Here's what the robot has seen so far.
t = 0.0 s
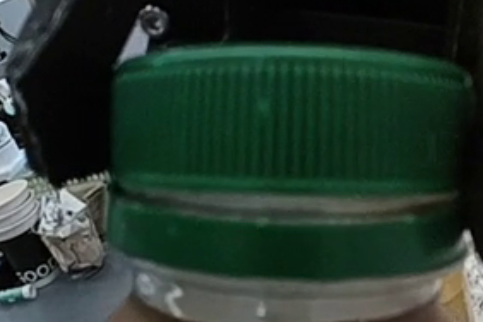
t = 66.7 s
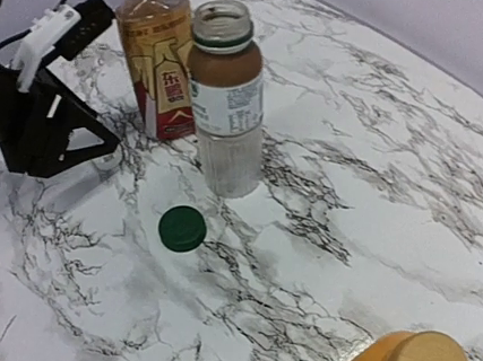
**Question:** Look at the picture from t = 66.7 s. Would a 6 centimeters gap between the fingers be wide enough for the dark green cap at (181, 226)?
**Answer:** Yes

